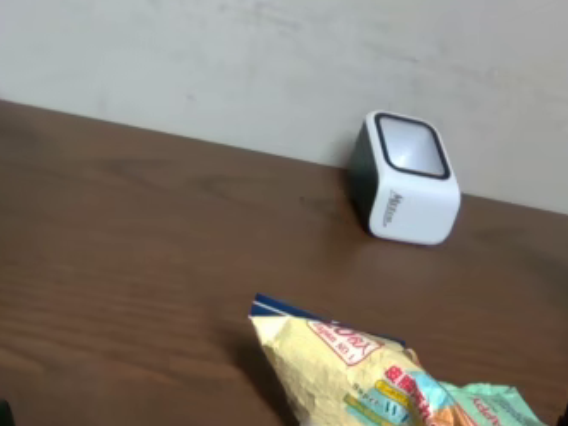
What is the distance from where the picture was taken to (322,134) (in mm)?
628

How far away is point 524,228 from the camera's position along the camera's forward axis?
25.77 inches

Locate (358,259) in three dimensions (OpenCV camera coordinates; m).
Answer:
(0.065, 0.041, 0.487)

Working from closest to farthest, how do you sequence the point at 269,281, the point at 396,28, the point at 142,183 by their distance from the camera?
the point at 269,281 → the point at 142,183 → the point at 396,28

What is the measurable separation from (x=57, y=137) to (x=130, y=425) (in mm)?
327

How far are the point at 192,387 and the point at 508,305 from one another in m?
0.310

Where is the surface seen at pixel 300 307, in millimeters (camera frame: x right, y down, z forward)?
(12, 69, 405)

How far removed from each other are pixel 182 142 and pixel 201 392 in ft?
1.100

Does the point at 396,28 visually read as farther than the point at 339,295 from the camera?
Yes

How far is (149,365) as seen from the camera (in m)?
0.316

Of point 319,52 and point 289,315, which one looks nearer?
point 289,315

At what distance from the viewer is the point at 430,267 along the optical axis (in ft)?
1.678

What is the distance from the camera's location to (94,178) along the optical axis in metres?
0.474

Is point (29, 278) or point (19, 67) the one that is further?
point (19, 67)

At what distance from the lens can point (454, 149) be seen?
0.658m

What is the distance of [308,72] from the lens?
0.594 meters

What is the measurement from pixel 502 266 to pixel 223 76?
345 millimetres

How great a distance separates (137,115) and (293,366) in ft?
1.323

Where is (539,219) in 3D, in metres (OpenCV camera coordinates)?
(0.321, 0.009, 0.696)

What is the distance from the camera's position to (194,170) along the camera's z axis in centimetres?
54.2

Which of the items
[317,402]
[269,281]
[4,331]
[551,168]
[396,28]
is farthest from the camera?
[551,168]

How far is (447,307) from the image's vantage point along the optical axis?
462 mm

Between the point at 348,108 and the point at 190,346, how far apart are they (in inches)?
14.34
